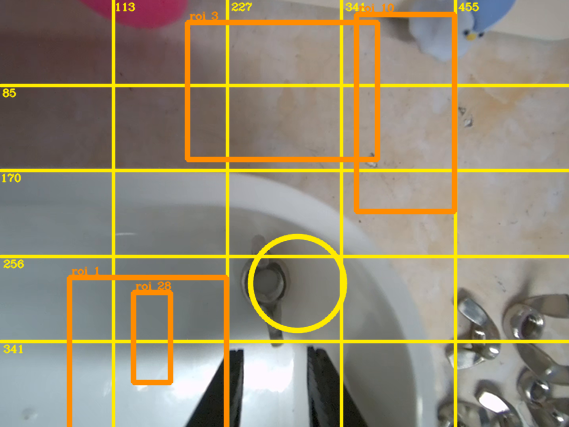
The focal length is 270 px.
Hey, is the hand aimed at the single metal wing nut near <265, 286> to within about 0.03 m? Yep
